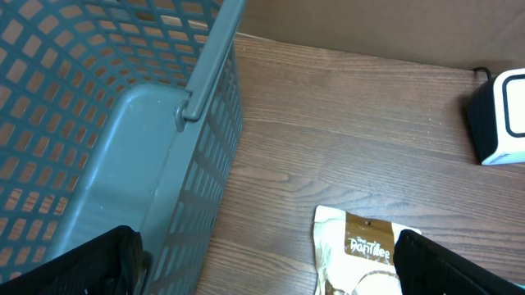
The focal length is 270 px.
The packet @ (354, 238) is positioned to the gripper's right.
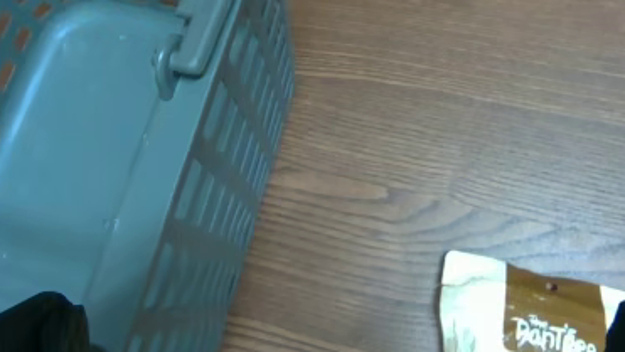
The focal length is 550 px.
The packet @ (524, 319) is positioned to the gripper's right.
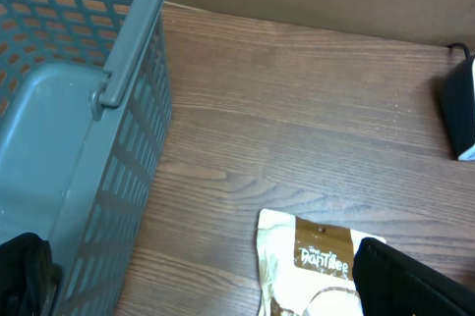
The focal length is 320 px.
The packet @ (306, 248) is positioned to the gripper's right.
